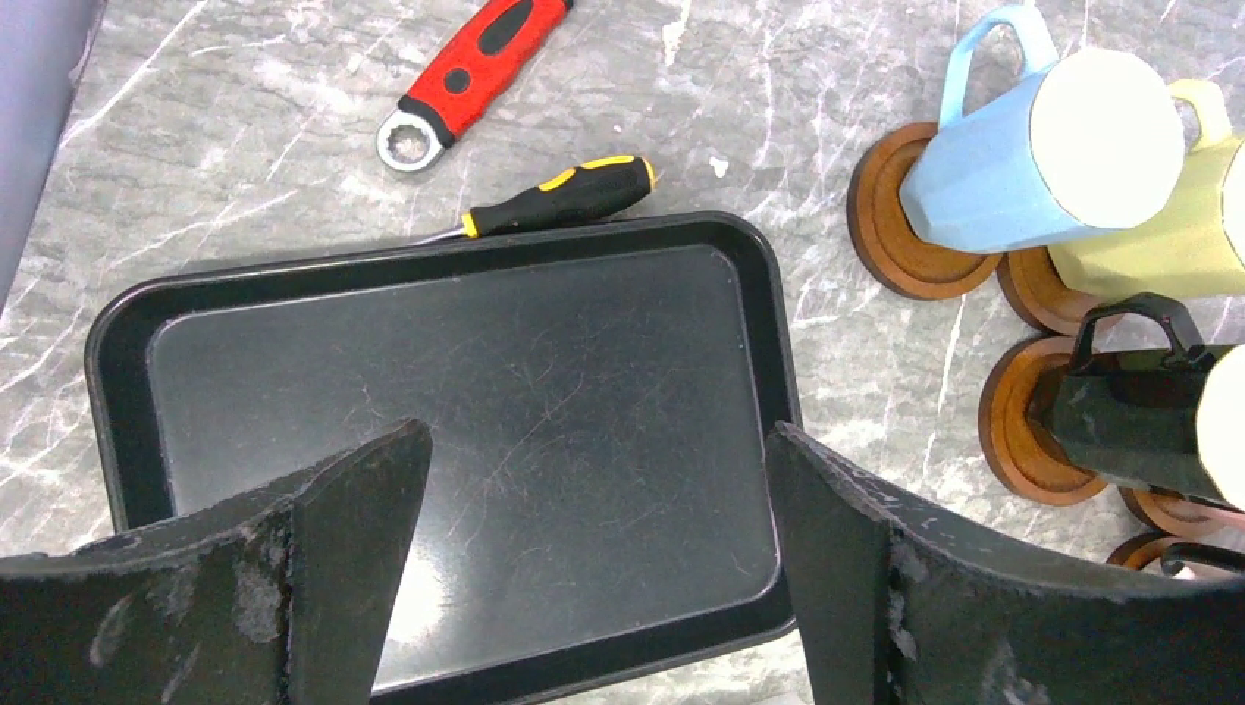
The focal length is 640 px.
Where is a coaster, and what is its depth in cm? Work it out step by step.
Location: (1031, 466)
Edge pixels: (1016, 347), (1053, 504)
Size in the image = sqrt((1053 - 1016)^2 + (504 - 347)^2) = 161 px
Actual size: about 10.5 cm
Depth = focal length * actual size / size in the image = 640 * 10.5 / 161 = 41.7 cm
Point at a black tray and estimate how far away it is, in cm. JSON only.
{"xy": [582, 348], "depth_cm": 35.4}
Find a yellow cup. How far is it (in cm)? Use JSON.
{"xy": [1173, 257], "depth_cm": 32.6}
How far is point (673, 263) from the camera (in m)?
0.366
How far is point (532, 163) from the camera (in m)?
0.351
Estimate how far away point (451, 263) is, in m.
0.328
